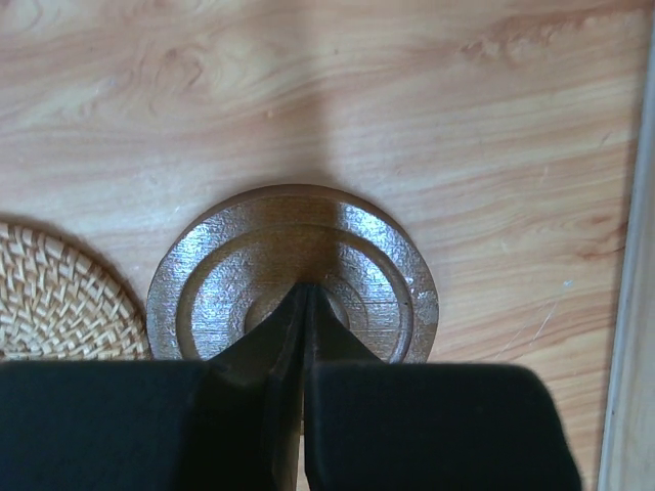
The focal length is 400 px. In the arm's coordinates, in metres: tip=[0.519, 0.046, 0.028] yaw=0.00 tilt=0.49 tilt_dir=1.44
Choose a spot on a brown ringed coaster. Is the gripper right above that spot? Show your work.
Brown ringed coaster: pixel (273, 237)
Going straight down, the gripper lands at: (306, 286)
Error right in the image ≈ -0.012 m
Error up in the image ≈ 0.023 m
Image right, in the arm's axes = (cos(yaw), sin(yaw)) = (cos(0.00), sin(0.00)) = (1.000, 0.000)
Image up, in the arm's axes = (-sin(yaw), cos(yaw)) = (0.000, 1.000)
Move = error right * image right + error up * image up = -0.012 * (1.000, 0.000) + 0.023 * (0.000, 1.000) = (-0.012, 0.023) m
Goal = tip + move = (0.519, 0.046) + (-0.012, 0.023) = (0.507, 0.069) m
Length of the move = sqrt((-0.012)^2 + 0.023^2) = 0.026 m
Lined up (within 0.02 m)? 0.026 >= 0.02, so no
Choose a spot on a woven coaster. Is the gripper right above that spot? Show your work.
Woven coaster: pixel (64, 309)
Going straight down, the gripper lands at: (306, 286)
Error right in the image ≈ -0.091 m
Error up in the image ≈ -0.004 m
Image right, in the arm's axes = (cos(yaw), sin(yaw)) = (cos(0.00), sin(0.00)) = (1.000, 0.000)
Image up, in the arm's axes = (-sin(yaw), cos(yaw)) = (0.000, 1.000)
Move = error right * image right + error up * image up = -0.091 * (1.000, 0.000) + (-0.004) * (0.000, 1.000) = (-0.091, -0.004) m
Goal = tip + move = (0.519, 0.046) + (-0.091, -0.004) = (0.428, 0.042) m
Length of the move = sqrt((-0.091)^2 + (-0.004)^2) = 0.091 m
Lined up (within 0.02 m)? 0.091 >= 0.02, so no
